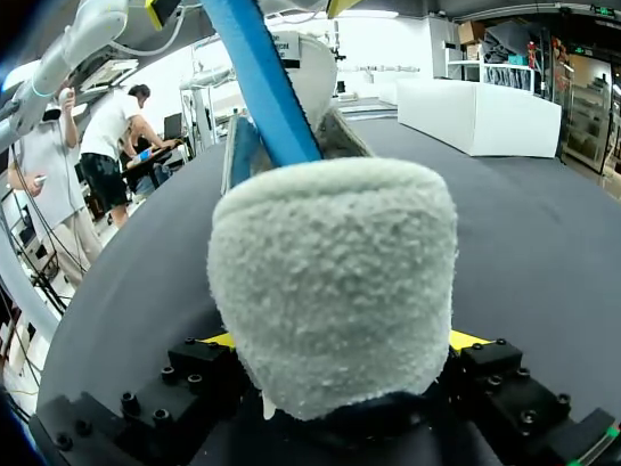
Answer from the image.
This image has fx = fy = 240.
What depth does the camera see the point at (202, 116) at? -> 1.735 m
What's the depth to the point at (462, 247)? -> 0.171 m
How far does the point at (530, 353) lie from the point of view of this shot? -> 0.082 m
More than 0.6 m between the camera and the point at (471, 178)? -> nope
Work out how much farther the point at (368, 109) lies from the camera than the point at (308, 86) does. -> 0.955 m
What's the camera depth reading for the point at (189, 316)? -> 0.162 m
